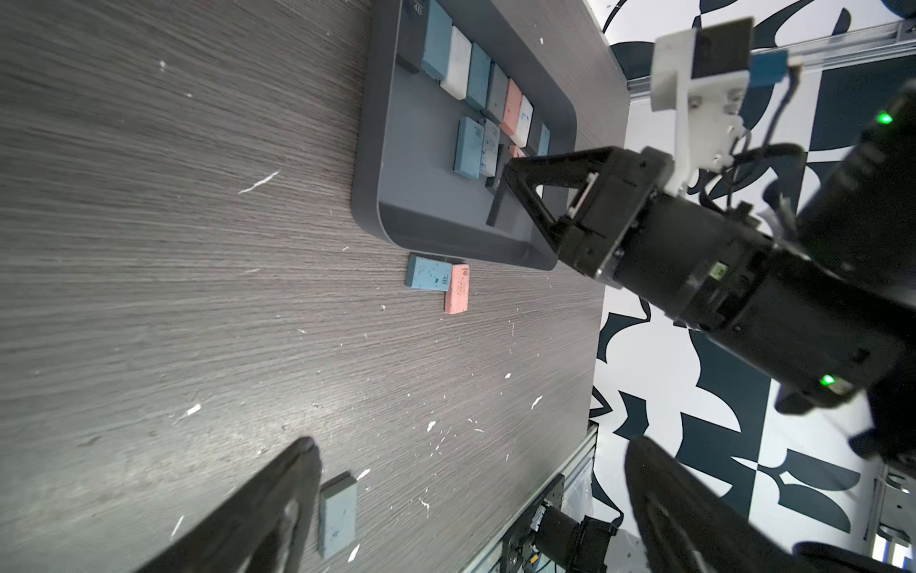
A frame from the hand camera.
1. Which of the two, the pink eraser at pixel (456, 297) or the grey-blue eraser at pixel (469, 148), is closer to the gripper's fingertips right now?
pink eraser
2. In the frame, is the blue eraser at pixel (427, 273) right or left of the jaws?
left
